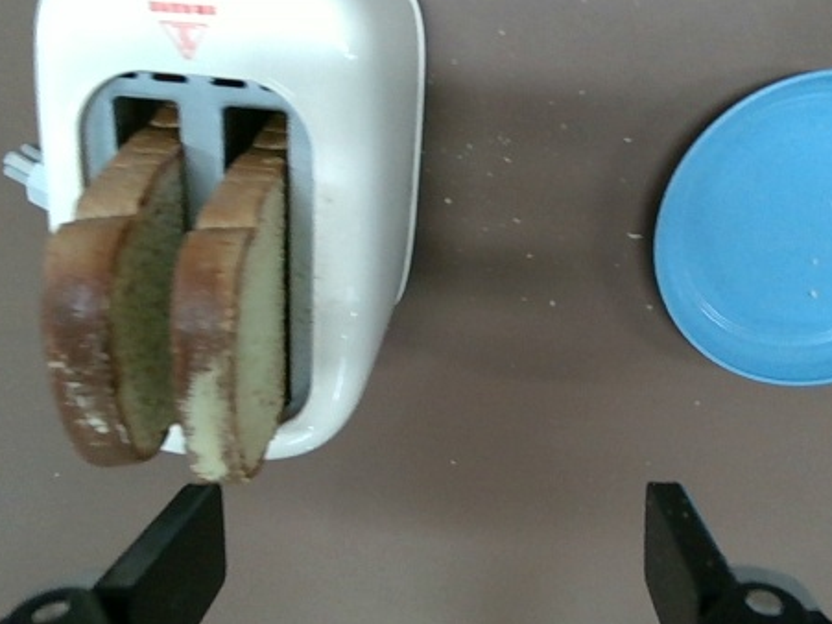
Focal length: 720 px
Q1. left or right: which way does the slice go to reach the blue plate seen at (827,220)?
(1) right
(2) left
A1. 1

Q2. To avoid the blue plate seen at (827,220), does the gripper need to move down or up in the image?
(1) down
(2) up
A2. 1

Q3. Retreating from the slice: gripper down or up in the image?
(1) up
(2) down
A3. 2

